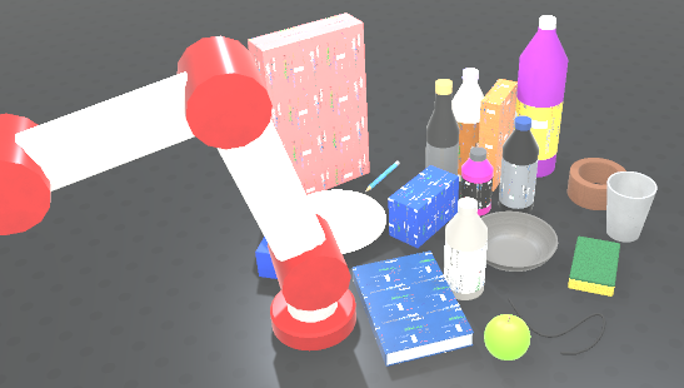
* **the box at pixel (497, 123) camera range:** 1.4 meters
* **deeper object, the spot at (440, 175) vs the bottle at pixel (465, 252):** the spot at (440, 175)
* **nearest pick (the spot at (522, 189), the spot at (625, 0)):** the spot at (522, 189)
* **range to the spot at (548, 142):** 1.4 meters
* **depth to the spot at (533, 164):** 1.3 meters
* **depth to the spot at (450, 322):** 1.1 meters
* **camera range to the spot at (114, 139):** 0.9 meters
